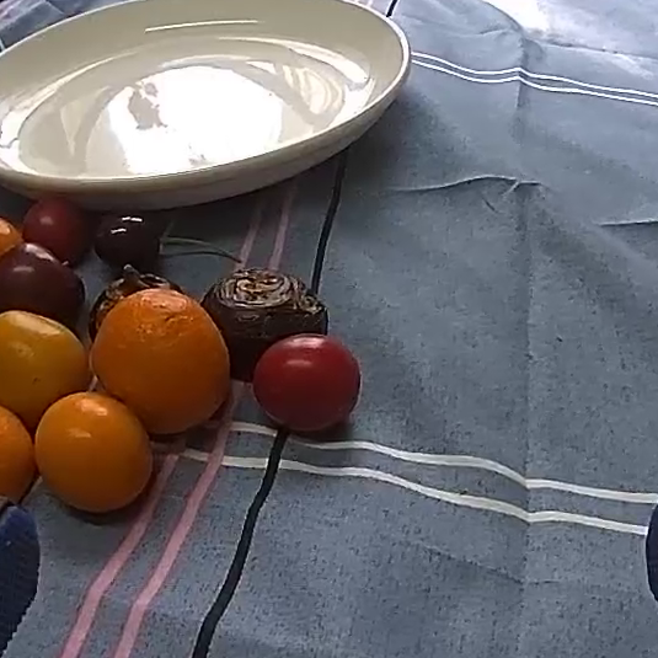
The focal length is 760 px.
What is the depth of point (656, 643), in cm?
16.8
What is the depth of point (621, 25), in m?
0.520
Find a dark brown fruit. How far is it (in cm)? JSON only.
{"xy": [23, 281], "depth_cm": 25.9}
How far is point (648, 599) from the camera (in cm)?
18.0
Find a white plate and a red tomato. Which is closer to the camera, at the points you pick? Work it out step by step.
White plate: pixel (181, 97), depth ≈ 41.8 cm
Red tomato: pixel (304, 381), depth ≈ 22.9 cm
Comparison: 22.9 < 41.8
Closer: red tomato
